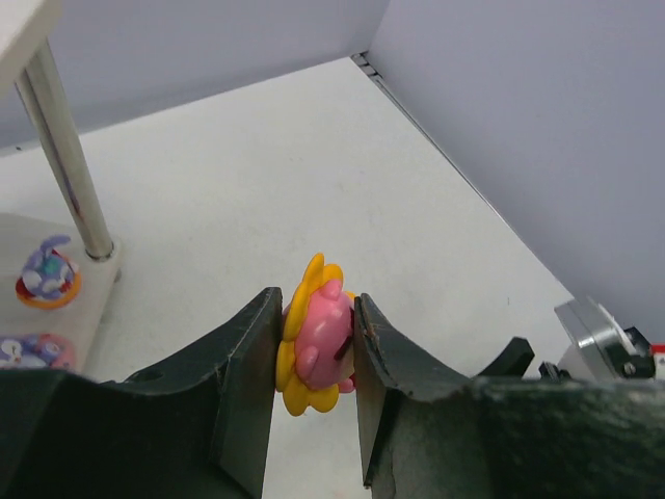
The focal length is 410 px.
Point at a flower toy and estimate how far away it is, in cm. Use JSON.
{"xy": [49, 281], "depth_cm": 34.3}
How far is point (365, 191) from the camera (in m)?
0.674
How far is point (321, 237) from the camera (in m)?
0.605
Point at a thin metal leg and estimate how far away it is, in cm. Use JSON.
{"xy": [40, 88], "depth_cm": 24.1}
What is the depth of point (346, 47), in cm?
82.0
